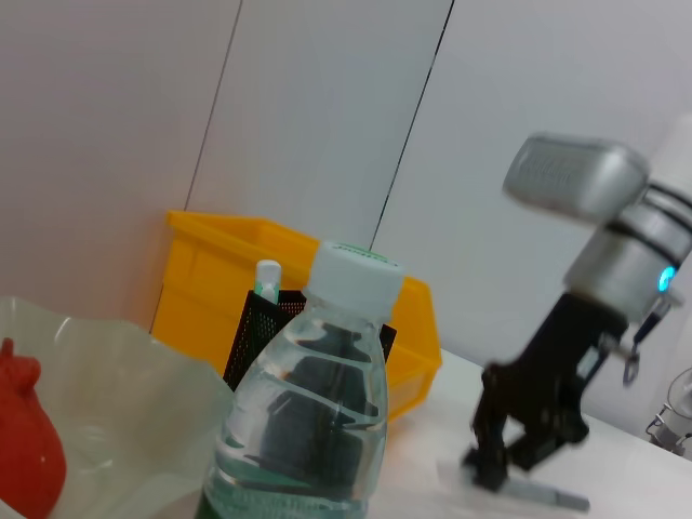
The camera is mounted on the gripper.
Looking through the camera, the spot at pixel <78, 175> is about 46.0 centimetres away.
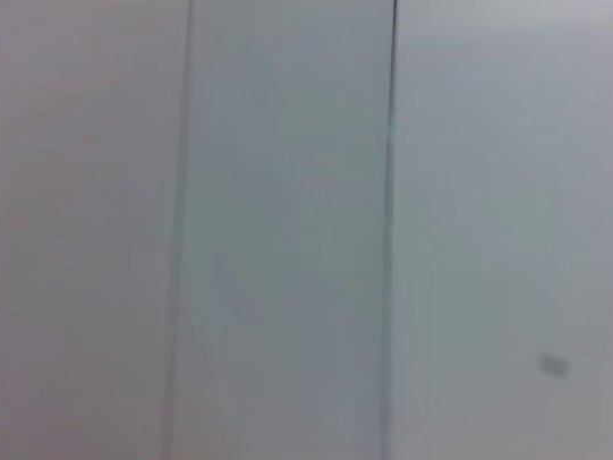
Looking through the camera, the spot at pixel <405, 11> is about 94.9 centimetres away.
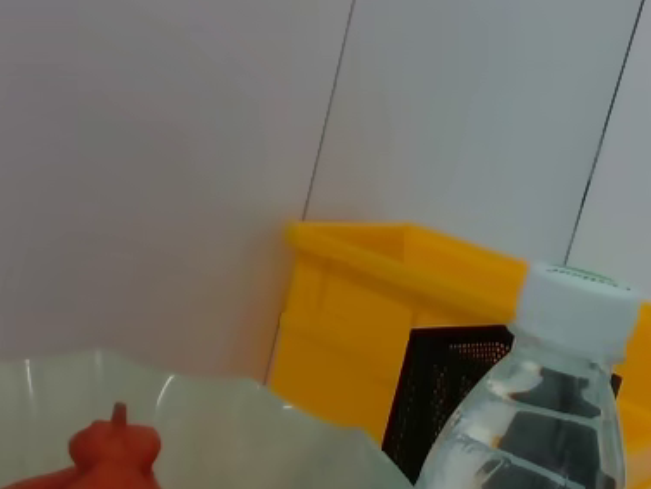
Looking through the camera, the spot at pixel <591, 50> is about 89.1 centimetres away.
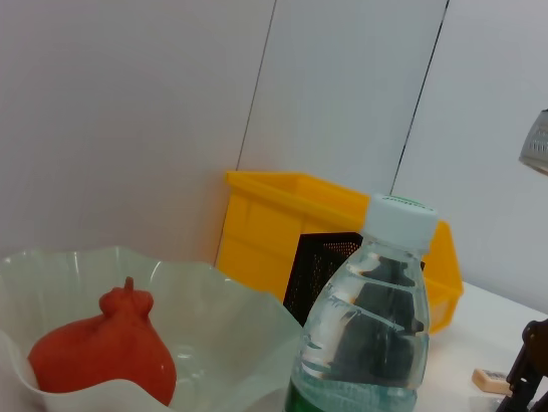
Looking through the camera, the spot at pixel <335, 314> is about 27.3 centimetres away.
